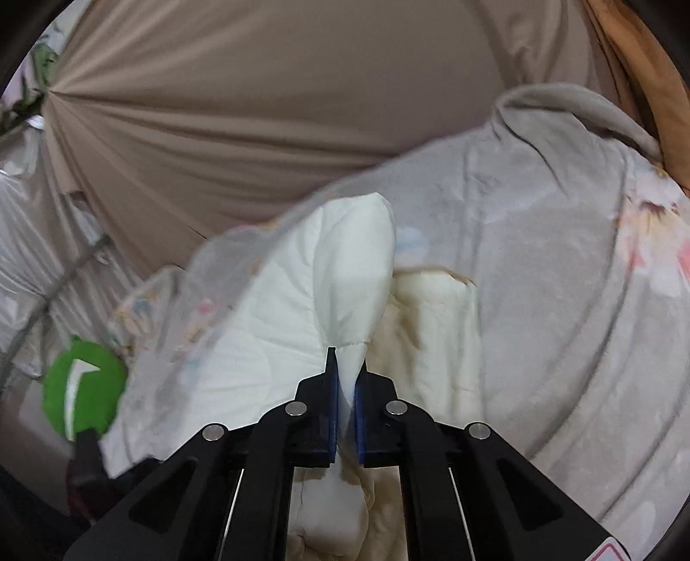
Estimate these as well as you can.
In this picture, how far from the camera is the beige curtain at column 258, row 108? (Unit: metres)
0.460 metres
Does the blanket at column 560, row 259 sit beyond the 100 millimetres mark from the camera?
yep
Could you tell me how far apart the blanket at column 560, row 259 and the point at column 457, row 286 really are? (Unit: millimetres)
156 millimetres
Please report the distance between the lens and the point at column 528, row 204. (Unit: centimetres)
29.1 centimetres
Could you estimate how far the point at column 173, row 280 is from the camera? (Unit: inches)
33.2 inches
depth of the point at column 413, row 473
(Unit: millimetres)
50 millimetres
